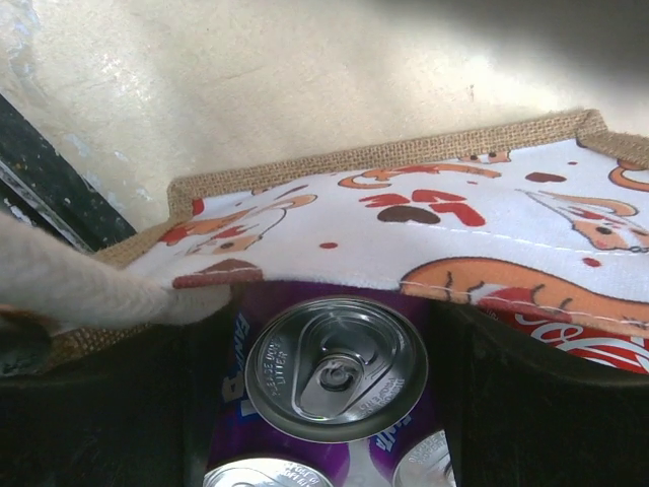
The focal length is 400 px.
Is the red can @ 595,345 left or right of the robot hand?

Easy: right.

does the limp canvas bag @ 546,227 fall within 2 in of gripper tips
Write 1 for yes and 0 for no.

0

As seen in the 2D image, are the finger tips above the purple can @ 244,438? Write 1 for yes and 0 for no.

1.

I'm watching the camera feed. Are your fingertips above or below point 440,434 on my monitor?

The fingertips appear above point 440,434 in the image.

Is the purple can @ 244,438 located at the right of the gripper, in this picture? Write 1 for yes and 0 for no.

0

